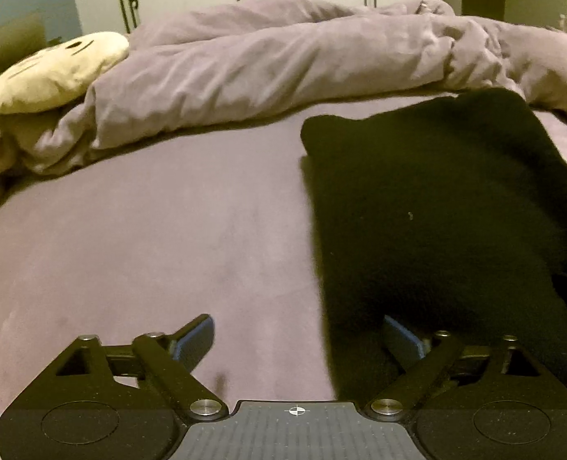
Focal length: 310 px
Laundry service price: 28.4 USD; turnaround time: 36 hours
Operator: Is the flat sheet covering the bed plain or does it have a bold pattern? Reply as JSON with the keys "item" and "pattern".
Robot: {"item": "bed sheet", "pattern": "plain"}
Operator: Depth estimate for the purple bed sheet at (151, 240), please.
Robot: 290 mm
Operator: Does point (210, 19) lie beyond 400 mm of the camera?
Robot: yep
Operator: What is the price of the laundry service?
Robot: 28.4 USD
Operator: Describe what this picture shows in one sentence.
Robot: A robot gripper is held over a bed with a pale mauve sheet, a dark piece of fabric lying on it, bunched-up bedding at the back and a yellow cushion at the left.
Operator: What is the direct line distance between point (77, 357) and the purple bed sheet at (151, 240)?
Robot: 227 mm
Operator: What's the camera's distance to point (112, 359)?
Robot: 80 mm
